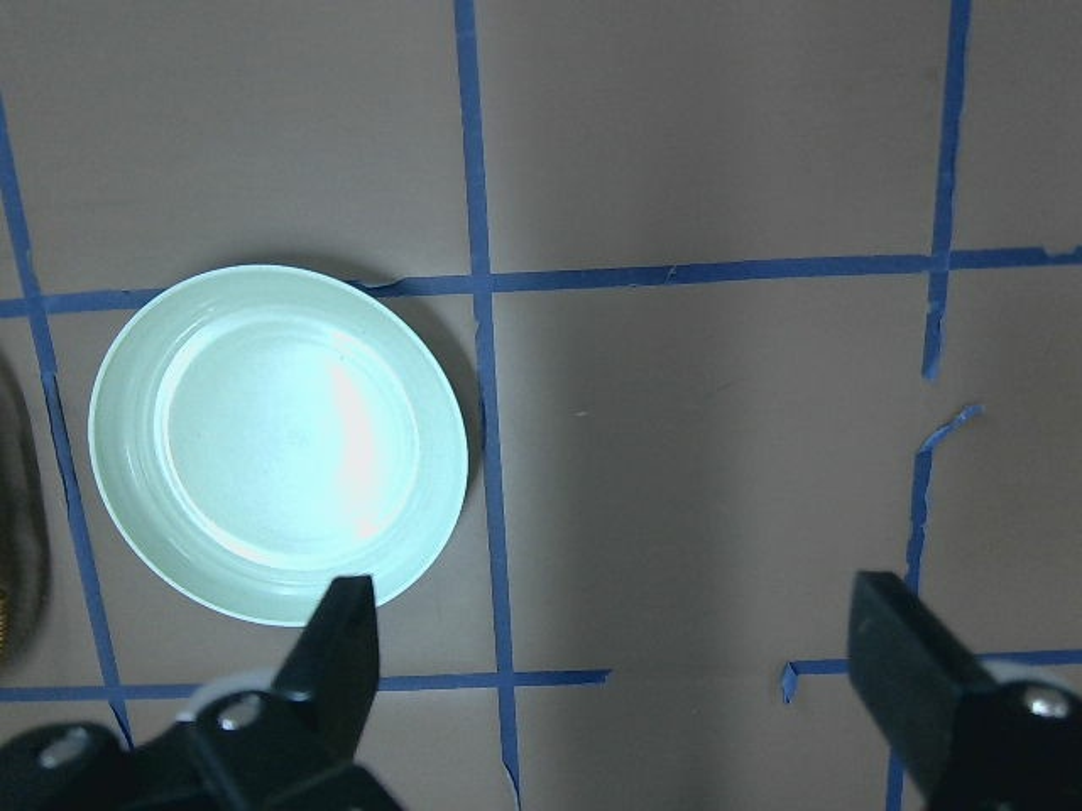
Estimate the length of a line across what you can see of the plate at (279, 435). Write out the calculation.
True span ≈ 19.4 cm
Edge pixels: (99, 487), (453, 397)
Apparent span = √((453 − 99)² + (487 − 397)²) = 365 px
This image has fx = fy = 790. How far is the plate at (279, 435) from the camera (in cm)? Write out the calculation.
Depth = focal length × true span ÷ apparent span = 790 × 19.4 ÷ 365 = 42.0 cm
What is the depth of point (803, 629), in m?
0.460
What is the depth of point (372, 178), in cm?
39.8
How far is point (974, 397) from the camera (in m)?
0.425
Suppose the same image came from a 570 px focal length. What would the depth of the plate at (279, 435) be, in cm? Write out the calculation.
Depth = focal length × true span ÷ apparent span = 570 × 19.4 ÷ 365 = 30.3 cm
